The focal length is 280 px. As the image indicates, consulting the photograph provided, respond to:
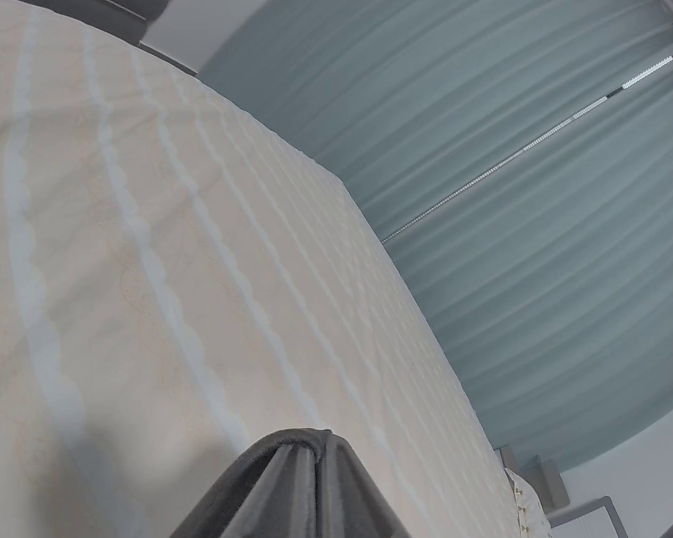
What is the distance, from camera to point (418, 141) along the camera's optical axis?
1.210 m

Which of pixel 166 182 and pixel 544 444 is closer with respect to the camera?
pixel 166 182

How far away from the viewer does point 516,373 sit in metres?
1.158

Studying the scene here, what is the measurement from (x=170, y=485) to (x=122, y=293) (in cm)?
10.1

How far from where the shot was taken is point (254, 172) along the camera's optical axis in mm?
383

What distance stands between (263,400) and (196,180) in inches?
8.32

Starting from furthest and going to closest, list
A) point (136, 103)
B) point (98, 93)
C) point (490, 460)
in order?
point (490, 460) → point (136, 103) → point (98, 93)

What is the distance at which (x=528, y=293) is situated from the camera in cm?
112.0

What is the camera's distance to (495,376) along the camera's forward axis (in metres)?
1.191

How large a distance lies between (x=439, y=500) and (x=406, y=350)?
11.32 inches

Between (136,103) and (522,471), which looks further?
(522,471)

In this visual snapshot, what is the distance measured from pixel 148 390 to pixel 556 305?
1.478 m

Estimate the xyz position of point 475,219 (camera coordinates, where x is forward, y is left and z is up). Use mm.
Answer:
(1168, -620, 230)

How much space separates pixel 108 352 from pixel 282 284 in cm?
18.3

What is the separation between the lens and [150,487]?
80 millimetres

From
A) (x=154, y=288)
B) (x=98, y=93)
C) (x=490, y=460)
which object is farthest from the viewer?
(x=490, y=460)

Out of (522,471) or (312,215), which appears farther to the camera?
(522,471)

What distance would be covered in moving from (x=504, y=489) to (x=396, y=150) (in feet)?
4.868

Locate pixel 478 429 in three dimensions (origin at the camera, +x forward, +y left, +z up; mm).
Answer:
(828, -520, -558)

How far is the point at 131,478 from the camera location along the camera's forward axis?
0.076 m

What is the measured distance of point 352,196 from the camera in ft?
4.371

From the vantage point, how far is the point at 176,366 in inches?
5.06

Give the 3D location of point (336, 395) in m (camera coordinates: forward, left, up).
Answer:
(0.242, -0.001, -0.119)
